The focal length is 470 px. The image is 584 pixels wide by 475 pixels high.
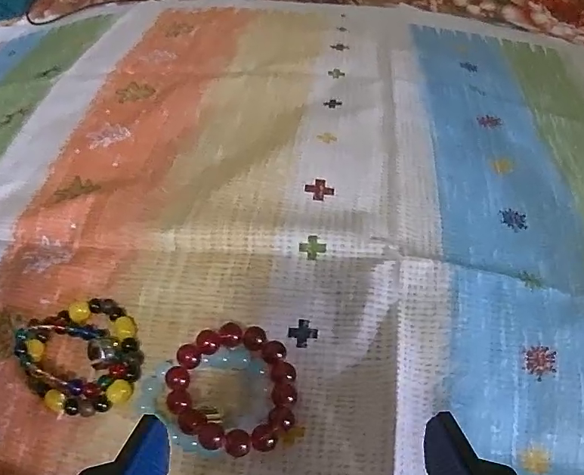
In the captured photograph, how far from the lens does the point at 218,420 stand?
0.219m

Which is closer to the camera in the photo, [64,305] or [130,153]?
[64,305]

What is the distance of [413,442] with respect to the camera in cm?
20.7

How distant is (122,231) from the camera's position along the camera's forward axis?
307 mm

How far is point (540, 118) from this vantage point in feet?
1.315

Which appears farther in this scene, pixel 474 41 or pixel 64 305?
pixel 474 41

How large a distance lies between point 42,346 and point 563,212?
0.377m

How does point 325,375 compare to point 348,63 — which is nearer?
point 325,375

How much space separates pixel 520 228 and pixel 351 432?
191 mm

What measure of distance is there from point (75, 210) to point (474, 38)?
0.488 meters

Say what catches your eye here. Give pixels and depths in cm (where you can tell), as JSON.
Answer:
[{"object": "red bead bracelet", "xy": [234, 389]}, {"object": "striped cloth", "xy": [533, 240], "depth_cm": 29.6}, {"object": "pale blue bead bracelet", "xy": [174, 433]}]

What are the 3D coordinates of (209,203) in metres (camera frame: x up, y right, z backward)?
(0.024, -0.056, -0.317)

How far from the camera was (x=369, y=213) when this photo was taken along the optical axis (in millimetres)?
306

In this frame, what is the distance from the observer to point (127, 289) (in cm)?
27.7

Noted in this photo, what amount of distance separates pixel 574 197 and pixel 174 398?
1.080 ft

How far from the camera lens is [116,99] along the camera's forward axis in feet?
1.371

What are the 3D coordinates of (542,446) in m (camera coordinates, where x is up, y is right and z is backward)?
(-0.107, 0.134, -0.203)

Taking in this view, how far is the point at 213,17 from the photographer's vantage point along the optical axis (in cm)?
53.5
